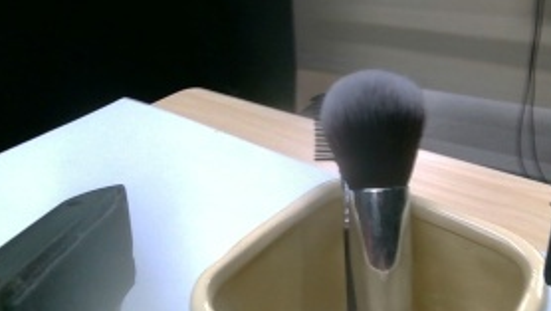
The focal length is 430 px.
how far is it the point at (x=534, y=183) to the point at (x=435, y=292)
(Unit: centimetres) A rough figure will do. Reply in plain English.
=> The point at (x=435, y=292) lies at a distance from the point at (x=534, y=183) of about 24 cm.
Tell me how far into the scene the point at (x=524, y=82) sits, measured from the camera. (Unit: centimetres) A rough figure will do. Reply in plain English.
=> The distance from the camera to the point at (x=524, y=82) is 123 cm.
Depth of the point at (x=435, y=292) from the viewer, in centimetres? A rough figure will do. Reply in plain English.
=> Along the camera's viewing axis, the point at (x=435, y=292) is 15 cm out.
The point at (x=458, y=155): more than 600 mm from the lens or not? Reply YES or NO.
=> YES.
